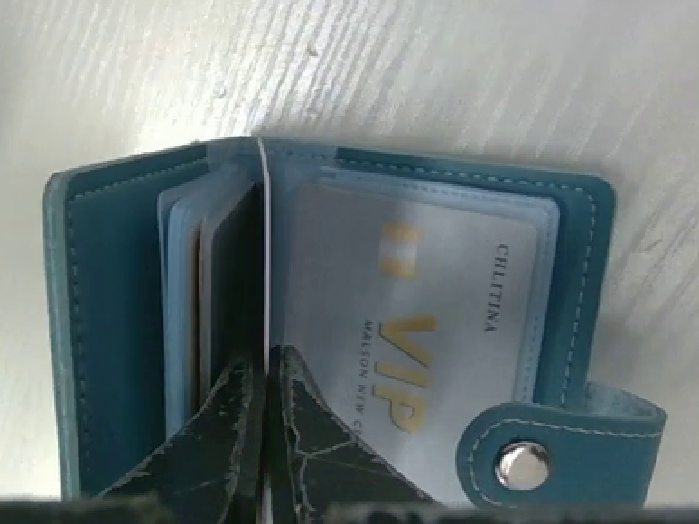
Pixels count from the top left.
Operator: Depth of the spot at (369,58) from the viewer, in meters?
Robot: 0.169 m
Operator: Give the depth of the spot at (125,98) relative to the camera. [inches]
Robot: 7.3 in
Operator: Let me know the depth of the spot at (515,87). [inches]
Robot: 6.4 in
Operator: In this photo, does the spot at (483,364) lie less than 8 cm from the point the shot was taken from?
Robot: No
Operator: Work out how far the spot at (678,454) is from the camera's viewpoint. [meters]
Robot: 0.173 m
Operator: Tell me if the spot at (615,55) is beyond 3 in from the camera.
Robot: Yes
